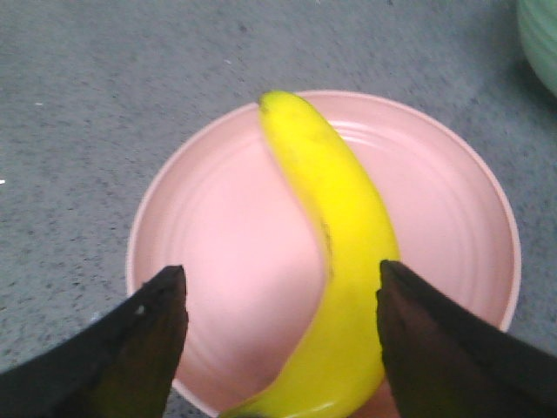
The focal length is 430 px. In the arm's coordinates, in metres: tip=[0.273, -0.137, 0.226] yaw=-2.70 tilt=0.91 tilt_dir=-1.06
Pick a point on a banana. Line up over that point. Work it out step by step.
Banana: pixel (333, 370)
Where the gripper would land: (286, 361)
Offset right in the picture ≈ 0.018 m
Offset up in the picture ≈ -0.004 m
Picture right, in the arm's axes = (cos(yaw), sin(yaw)) = (cos(-2.70), sin(-2.70)) = (-0.904, -0.427)
Picture up, in the arm's axes = (-sin(yaw), cos(yaw)) = (0.427, -0.904)
Move = offset right * picture right + offset up * picture up = 0.018 * (-0.904, -0.427) + (-0.004) * (0.427, -0.904) = (-0.018, -0.004) m
Goal = tip + move = (0.273, -0.137) + (-0.018, -0.004) = (0.255, -0.141) m
Distance to move = sqrt((-0.018)^2 + (-0.004)^2) = 0.018 m
Lined up to begin with (within 0.02 m)? 0.018 < 0.02, so yes
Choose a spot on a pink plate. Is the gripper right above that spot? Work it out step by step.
Pink plate: pixel (219, 213)
Where the gripper would land: (286, 361)
Offset right in the picture ≈ -0.042 m
Offset up in the picture ≈ 0.089 m
Picture right, in the arm's axes = (cos(yaw), sin(yaw)) = (cos(-2.70), sin(-2.70)) = (-0.904, -0.427)
Picture up, in the arm's axes = (-sin(yaw), cos(yaw)) = (0.427, -0.904)
Move = offset right * picture right + offset up * picture up = -0.042 * (-0.904, -0.427) + 0.089 * (0.427, -0.904) = (0.076, -0.063) m
Goal = tip + move = (0.273, -0.137) + (0.076, -0.063) = (0.349, -0.200) m
Distance to move = sqrt(0.076^2 + (-0.063)^2) = 0.099 m
Lined up (within 0.02 m)? 0.099 >= 0.02, so no
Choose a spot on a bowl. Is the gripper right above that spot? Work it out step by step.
Bowl: pixel (536, 30)
Where the gripper would land: (286, 361)
Offset right in the picture ≈ 0.137 m
Offset up in the picture ≈ 0.168 m
Picture right, in the arm's axes = (cos(yaw), sin(yaw)) = (cos(-2.70), sin(-2.70)) = (-0.904, -0.427)
Picture up, in the arm's axes = (-sin(yaw), cos(yaw)) = (0.427, -0.904)
Move = offset right * picture right + offset up * picture up = 0.137 * (-0.904, -0.427) + 0.168 * (0.427, -0.904) = (-0.052, -0.210) m
Goal = tip + move = (0.273, -0.137) + (-0.052, -0.210) = (0.221, -0.347) m
Distance to move = sqrt((-0.052)^2 + (-0.210)^2) = 0.216 m
Lined up (within 0.02 m)? 0.216 >= 0.02, so no
